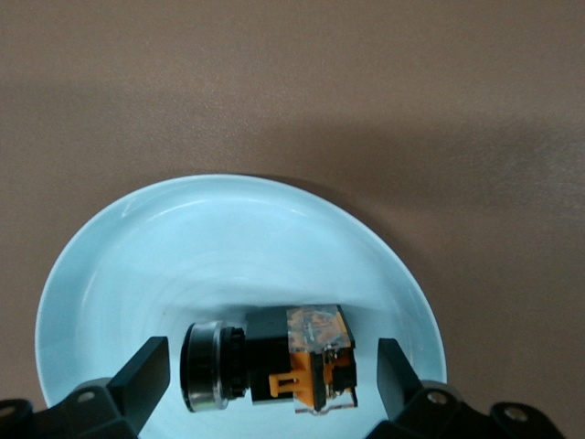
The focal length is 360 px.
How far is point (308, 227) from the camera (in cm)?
14.8
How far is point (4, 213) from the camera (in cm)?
17.3
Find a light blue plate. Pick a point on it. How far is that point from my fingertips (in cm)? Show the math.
Where the fingertips would meet: at (273, 357), depth ≈ 16.4 cm
Light blue plate: at (187, 251), depth ≈ 16.0 cm
Ahead = object depth - fingertip depth = 16.0 - 16.4 = -0.4 cm
Right of the fingertips ≈ -3.8 cm
Down from the fingertips ≈ -5.0 cm
Straight-line distance = √(ahead² + right² + down²) = √((-0.4)² + (-3.8)² + (-5.0)²) = 6.3 cm
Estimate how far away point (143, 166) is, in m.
0.160
